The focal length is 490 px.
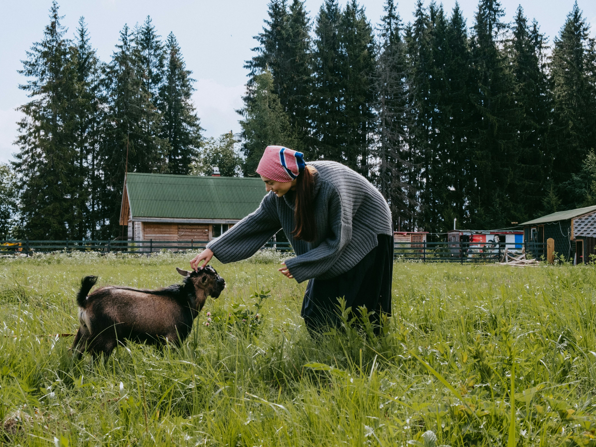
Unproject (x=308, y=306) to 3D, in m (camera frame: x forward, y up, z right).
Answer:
(3.92, -0.66, 0.09)

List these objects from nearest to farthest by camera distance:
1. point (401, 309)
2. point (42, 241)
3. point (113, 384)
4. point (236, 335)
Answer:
point (113, 384) → point (236, 335) → point (401, 309) → point (42, 241)

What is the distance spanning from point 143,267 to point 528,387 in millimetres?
15272

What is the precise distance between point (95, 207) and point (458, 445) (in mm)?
45553

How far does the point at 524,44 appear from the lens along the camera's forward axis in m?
46.2

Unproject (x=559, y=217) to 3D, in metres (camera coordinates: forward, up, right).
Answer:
(27.75, 0.32, 14.80)

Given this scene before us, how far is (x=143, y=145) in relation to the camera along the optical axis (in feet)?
142

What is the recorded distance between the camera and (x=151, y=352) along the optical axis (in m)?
3.27

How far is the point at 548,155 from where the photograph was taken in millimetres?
44638

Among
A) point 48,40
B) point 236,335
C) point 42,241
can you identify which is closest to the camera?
point 236,335

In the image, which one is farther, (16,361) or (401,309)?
(401,309)

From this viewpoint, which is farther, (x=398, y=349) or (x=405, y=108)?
(x=405, y=108)

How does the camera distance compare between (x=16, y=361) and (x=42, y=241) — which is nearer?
(x=16, y=361)

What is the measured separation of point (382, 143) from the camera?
4270cm

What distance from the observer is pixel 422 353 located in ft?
9.24

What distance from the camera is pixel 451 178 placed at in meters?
43.5

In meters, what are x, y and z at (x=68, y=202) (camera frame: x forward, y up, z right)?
(38.68, 1.66, -18.04)

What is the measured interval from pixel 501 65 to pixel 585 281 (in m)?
43.2

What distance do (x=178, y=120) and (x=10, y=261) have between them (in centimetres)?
2853

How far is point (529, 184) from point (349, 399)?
45.5m

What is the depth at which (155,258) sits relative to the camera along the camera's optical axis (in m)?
21.4

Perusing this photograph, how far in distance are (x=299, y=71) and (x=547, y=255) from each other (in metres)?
27.9

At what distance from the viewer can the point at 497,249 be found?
28802 mm
